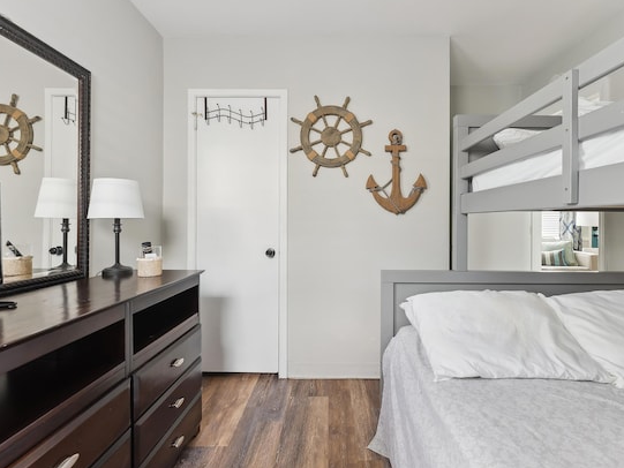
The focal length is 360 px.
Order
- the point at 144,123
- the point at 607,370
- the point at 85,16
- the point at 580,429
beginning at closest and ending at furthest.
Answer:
1. the point at 580,429
2. the point at 607,370
3. the point at 85,16
4. the point at 144,123

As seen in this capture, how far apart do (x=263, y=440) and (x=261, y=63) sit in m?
2.51

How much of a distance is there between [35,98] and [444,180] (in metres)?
2.41

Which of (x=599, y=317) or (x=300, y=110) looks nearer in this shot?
(x=599, y=317)

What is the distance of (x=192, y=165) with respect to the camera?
2744mm

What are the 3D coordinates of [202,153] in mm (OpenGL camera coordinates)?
(-835, 618, -2772)

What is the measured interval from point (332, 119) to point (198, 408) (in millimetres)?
2077

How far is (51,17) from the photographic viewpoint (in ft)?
5.51

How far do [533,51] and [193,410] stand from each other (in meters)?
3.47

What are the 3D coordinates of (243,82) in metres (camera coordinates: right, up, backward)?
(-0.51, 1.14, -2.69)

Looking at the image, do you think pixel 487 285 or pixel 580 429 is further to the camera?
pixel 487 285

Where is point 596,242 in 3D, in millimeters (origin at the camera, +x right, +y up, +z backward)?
(2242, -67, -2671)

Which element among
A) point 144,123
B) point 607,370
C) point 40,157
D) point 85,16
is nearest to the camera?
point 607,370

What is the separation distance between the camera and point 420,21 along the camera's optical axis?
241 centimetres

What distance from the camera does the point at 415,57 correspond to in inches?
102

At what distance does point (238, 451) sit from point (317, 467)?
426 mm

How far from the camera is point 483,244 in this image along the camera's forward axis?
3289 millimetres

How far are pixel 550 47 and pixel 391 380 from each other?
281 centimetres

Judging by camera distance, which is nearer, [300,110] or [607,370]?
[607,370]

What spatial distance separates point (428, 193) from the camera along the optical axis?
2.62 metres

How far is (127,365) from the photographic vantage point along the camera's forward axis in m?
1.31

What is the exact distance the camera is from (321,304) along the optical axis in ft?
8.85

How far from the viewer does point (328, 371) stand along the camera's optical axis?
2685 mm
